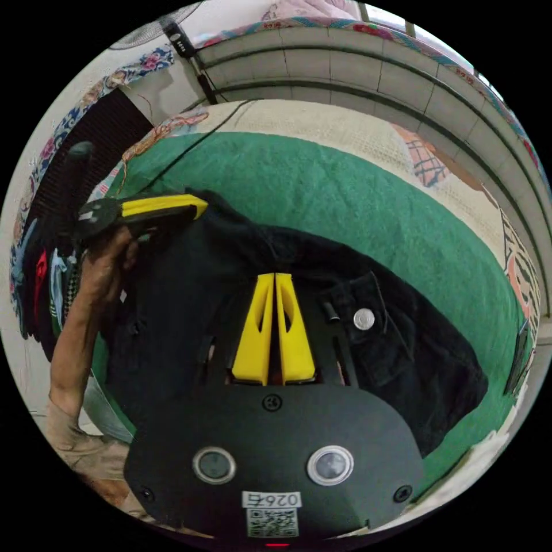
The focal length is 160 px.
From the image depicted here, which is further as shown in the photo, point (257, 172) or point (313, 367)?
point (257, 172)

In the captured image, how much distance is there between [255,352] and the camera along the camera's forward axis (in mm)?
67

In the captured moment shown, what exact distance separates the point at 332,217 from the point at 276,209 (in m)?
0.071

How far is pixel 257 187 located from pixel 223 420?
250 millimetres

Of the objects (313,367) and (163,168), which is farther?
(163,168)

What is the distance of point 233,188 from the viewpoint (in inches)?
8.73

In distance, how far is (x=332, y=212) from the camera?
0.598ft

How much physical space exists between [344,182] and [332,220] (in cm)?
6.5

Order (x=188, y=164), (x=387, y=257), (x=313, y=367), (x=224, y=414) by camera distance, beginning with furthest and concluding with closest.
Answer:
(x=188, y=164) > (x=387, y=257) > (x=313, y=367) > (x=224, y=414)

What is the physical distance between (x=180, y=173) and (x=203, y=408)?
0.394 metres

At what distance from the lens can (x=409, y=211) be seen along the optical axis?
0.535ft

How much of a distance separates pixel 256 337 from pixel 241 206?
19.7 cm

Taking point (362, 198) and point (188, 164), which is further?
point (188, 164)

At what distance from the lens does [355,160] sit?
0.189 meters

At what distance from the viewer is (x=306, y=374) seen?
5.9 centimetres

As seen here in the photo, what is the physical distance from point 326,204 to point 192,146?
34.8 cm

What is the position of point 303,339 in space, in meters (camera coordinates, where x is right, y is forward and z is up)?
(0.013, 0.073, -0.028)

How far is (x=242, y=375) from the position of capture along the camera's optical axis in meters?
0.059

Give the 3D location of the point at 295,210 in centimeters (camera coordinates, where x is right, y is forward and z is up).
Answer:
(2.3, 19.2, 8.7)

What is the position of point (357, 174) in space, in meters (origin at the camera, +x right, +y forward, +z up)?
(0.114, 0.184, 0.149)

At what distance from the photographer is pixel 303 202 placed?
19.1 centimetres

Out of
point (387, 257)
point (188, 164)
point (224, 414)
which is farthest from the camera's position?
point (188, 164)

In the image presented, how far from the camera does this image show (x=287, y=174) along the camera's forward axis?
0.204 meters
